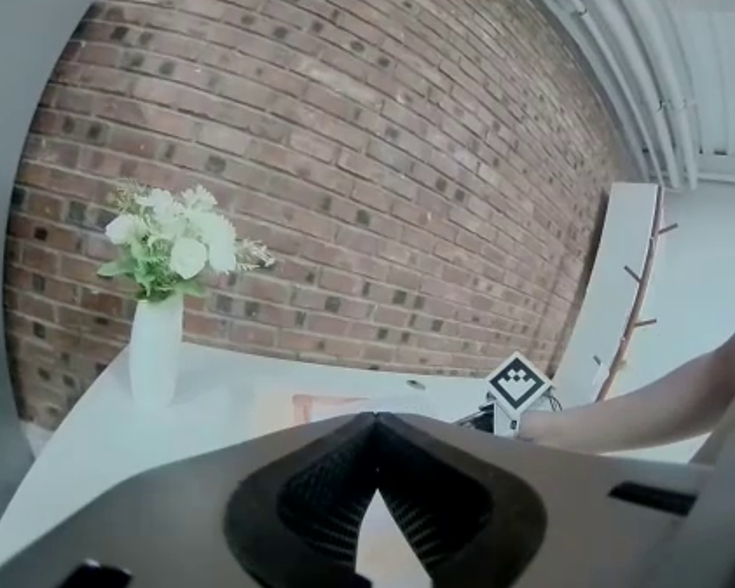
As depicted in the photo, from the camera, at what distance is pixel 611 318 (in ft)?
3.383

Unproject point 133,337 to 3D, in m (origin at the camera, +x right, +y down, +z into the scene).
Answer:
(-0.328, 0.063, 0.300)

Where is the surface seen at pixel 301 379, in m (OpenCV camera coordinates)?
(-0.156, 0.202, 0.598)

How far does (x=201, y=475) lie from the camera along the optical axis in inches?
2.26

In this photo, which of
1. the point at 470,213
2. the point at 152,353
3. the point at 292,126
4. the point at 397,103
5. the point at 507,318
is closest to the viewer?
the point at 152,353

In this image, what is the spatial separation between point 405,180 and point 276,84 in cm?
40.2

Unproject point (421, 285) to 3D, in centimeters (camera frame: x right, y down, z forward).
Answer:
(16.4, -2.6, 78.7)

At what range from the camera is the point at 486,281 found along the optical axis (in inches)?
35.58

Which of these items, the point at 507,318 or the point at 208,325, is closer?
the point at 208,325

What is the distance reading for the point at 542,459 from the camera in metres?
0.062

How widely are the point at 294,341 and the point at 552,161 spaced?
4.043ft

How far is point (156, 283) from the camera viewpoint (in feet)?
0.855

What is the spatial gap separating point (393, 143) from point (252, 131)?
353mm

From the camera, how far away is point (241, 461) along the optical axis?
2.65 inches

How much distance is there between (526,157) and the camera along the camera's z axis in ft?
2.769

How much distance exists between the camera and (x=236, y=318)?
0.595 metres

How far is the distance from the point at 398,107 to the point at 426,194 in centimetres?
25.4

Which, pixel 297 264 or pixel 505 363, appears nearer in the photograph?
pixel 505 363

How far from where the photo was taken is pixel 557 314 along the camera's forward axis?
1.202 meters

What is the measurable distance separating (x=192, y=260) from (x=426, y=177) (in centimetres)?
64.2

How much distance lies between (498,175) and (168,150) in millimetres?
956

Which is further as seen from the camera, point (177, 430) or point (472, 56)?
point (472, 56)

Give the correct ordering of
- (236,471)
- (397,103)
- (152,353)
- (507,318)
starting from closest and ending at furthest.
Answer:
1. (236,471)
2. (152,353)
3. (397,103)
4. (507,318)
